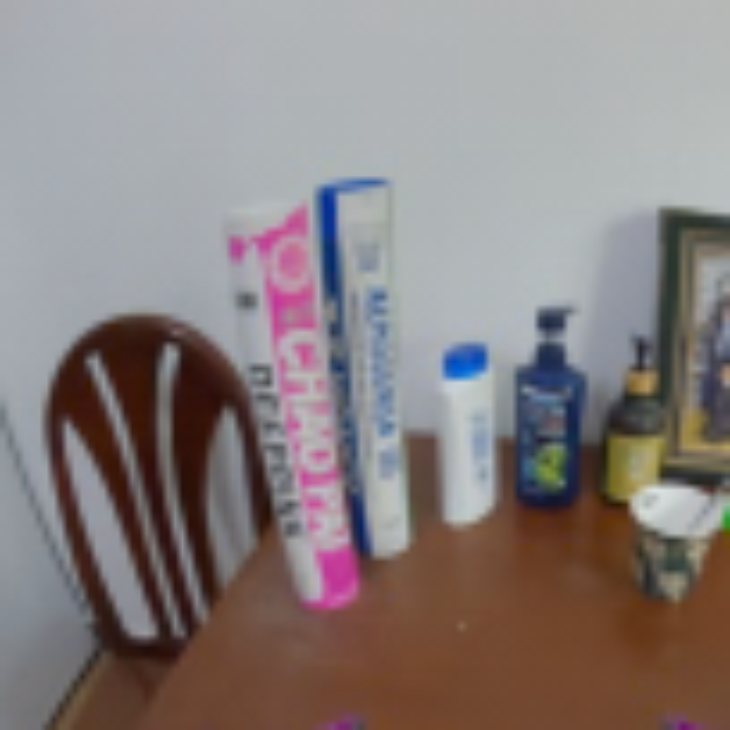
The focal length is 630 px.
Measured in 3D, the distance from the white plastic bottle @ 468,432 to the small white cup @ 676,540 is 25 centimetres.
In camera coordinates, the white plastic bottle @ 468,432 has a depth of 67 centimetres.
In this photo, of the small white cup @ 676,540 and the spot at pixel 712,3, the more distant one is the spot at pixel 712,3.
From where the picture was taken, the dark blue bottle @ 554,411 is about 67 centimetres away.
